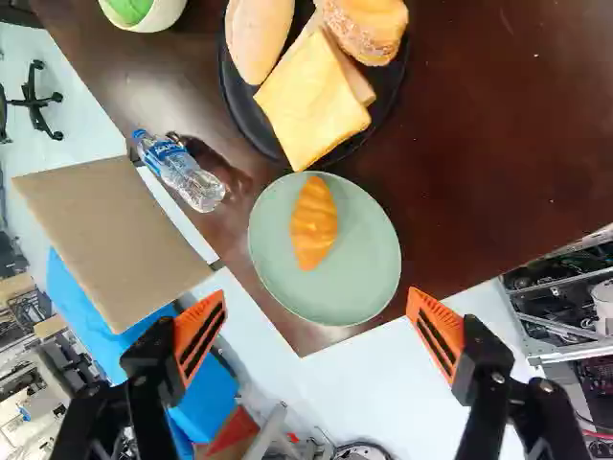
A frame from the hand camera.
> How long does the croissant measure from end to end? No need to be exact. Don't use digits.
six inches
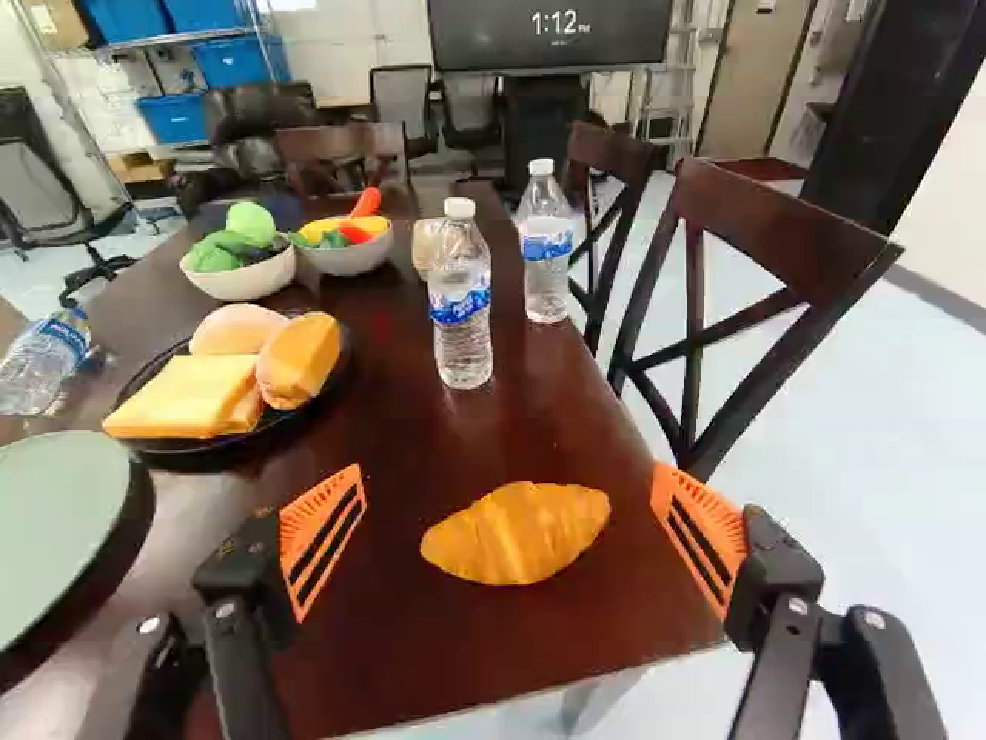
> How long does the bottle at [459, 269] measure from end to end? No need to be exact. Don't use digits.
eight inches
